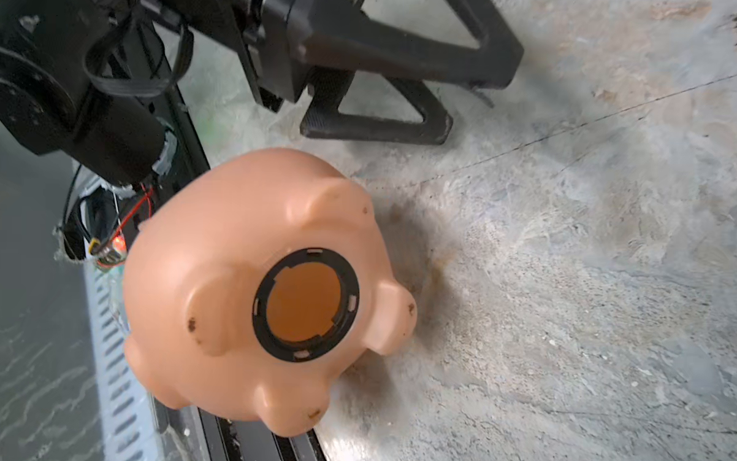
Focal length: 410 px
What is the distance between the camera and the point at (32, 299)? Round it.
13 inches
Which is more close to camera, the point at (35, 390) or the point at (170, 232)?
the point at (170, 232)
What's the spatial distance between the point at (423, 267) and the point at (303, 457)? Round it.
4 inches
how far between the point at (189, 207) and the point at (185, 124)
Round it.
10 inches
